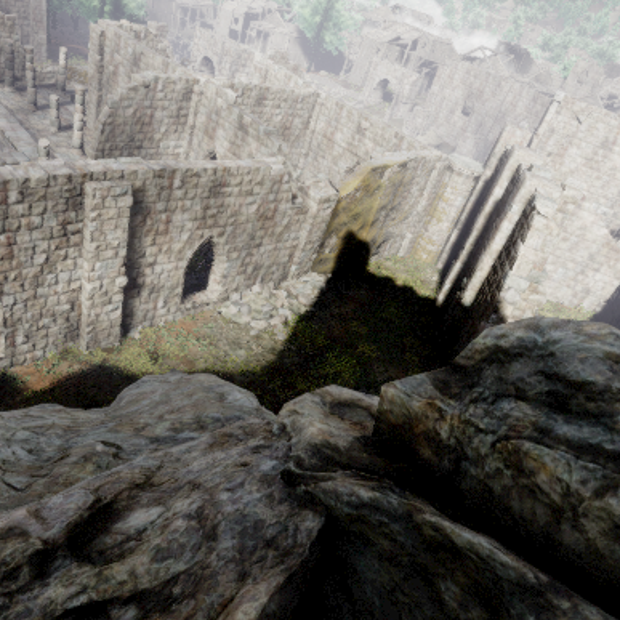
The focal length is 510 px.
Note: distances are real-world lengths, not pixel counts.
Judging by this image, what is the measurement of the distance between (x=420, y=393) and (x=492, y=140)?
69.9 metres

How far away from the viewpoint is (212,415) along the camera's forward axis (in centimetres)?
551

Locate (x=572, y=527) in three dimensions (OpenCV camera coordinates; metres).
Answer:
(1.13, 0.94, 2.22)

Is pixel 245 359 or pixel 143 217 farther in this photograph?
pixel 245 359

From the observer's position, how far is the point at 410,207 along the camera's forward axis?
29.2 m

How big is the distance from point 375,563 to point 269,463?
2.75ft

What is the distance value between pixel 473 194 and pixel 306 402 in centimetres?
2744

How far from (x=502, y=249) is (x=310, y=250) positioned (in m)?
8.43

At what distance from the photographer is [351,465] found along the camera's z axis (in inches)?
112

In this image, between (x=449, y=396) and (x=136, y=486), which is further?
(x=136, y=486)

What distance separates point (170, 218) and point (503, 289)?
11.9 m

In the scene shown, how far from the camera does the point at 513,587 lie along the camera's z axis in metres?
2.05

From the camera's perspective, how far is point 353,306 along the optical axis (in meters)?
24.9

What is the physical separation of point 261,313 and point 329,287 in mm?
4773

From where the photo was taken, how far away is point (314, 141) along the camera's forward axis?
34208 mm

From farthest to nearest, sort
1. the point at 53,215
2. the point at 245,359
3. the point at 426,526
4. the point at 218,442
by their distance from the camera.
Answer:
the point at 245,359 → the point at 53,215 → the point at 218,442 → the point at 426,526

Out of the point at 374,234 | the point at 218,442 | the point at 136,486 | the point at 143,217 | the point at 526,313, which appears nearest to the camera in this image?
the point at 136,486

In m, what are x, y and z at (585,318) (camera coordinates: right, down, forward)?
(15.08, 0.43, 28.36)

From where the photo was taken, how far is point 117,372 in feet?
56.9

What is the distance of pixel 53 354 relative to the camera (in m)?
16.9

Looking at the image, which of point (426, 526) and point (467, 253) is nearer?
point (426, 526)

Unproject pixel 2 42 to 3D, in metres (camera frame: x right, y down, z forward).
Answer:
(-21.92, -19.05, 36.16)

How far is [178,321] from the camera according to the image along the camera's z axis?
67.8 feet
